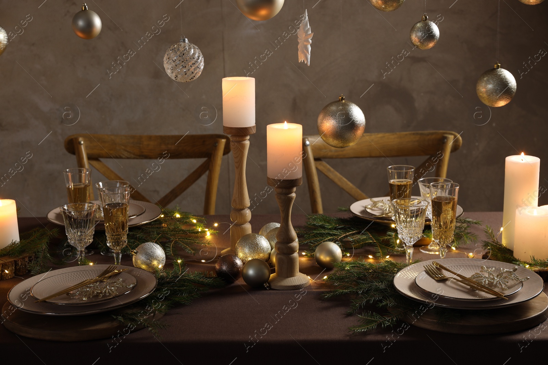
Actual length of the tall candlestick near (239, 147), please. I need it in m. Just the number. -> 0.4
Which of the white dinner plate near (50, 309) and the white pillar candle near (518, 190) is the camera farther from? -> white pillar candle
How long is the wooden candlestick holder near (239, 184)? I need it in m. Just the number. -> 0.3
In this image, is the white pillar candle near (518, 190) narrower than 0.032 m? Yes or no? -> No.
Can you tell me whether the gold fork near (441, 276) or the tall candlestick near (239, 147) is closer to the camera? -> gold fork
